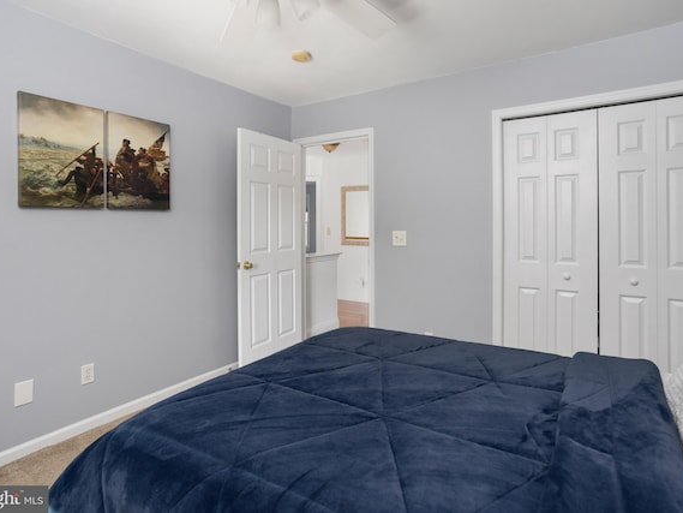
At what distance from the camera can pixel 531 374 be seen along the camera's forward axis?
1482mm

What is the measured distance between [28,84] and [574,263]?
3443 millimetres

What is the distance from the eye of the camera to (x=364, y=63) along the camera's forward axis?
297cm

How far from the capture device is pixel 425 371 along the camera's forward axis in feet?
5.02

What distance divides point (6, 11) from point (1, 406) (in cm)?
204

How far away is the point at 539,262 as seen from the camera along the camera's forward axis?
9.61ft

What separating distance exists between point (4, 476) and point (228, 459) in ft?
6.20

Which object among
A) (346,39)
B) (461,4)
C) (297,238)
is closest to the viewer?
(461,4)

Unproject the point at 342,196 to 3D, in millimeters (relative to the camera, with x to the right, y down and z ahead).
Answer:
(24, -999, 6938)

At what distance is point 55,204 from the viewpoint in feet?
7.75

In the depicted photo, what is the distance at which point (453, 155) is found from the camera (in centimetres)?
320

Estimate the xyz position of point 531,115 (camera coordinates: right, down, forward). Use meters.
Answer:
(1.35, -1.00, 2.93)

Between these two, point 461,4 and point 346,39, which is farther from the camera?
point 346,39

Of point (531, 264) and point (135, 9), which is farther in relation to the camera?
point (531, 264)

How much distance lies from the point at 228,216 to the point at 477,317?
2136mm

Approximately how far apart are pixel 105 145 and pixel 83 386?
147 centimetres

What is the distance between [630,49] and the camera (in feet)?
8.39

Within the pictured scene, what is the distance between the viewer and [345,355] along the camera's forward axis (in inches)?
68.8

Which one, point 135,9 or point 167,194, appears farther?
point 167,194

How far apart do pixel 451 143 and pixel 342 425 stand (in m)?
2.61

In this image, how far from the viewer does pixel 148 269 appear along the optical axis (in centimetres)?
288

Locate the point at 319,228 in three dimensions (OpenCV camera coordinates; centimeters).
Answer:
(-37, -48, 719)

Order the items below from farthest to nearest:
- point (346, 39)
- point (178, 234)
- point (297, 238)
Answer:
point (297, 238) → point (178, 234) → point (346, 39)
